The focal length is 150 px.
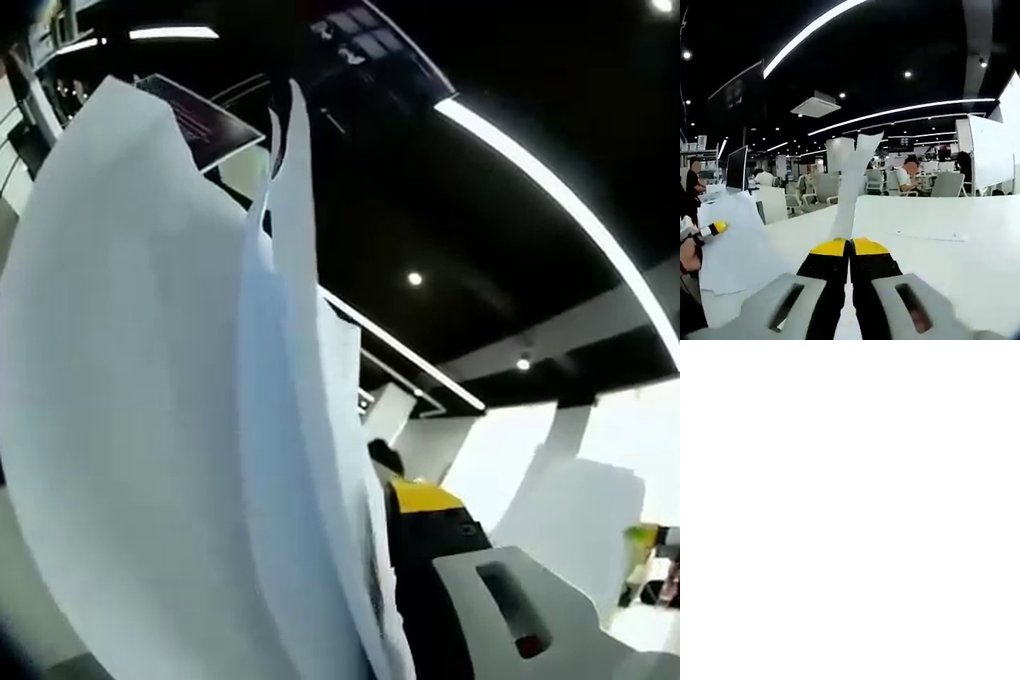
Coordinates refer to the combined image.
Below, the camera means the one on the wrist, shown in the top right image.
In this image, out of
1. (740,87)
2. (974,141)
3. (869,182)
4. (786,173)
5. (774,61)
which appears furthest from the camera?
(786,173)

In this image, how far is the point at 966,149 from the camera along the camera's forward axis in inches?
158.92

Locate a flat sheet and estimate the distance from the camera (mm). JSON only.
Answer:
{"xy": [923, 234], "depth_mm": 427}

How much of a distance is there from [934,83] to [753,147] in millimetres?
5842

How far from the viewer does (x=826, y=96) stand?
315.3 centimetres

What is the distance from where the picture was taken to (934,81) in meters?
2.528

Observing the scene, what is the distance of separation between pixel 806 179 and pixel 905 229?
2.534 meters

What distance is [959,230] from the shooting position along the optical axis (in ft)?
1.255

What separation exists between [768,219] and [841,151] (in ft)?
13.467

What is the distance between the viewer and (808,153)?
5.083 meters

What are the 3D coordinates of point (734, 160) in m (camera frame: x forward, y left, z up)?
(0.711, 0.699, 0.061)

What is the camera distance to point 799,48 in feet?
5.532

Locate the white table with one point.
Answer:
(991, 249)

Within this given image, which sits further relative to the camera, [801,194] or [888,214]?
[801,194]

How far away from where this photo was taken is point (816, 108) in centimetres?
339.3

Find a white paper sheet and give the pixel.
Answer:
(853,186)

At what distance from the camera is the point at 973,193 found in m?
0.827

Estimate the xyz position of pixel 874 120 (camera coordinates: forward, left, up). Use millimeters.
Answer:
(5080, -870, 1754)

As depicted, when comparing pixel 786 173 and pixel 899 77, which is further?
pixel 786 173

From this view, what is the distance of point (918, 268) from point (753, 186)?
271.8cm
